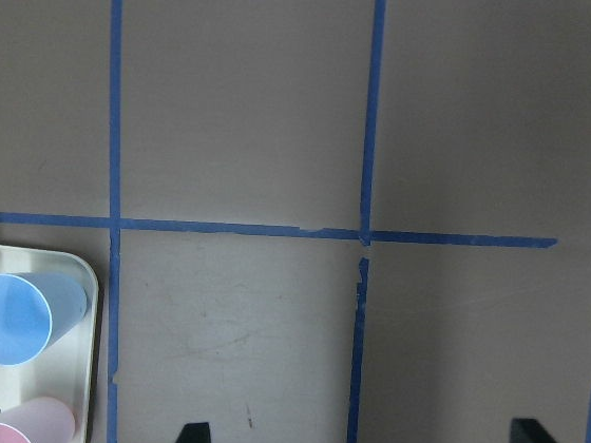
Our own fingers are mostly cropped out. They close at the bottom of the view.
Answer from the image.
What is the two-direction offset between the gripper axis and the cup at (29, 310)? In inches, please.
Left 11.3 in, then down 1.1 in.

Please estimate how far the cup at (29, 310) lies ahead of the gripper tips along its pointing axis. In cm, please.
29.4 cm.

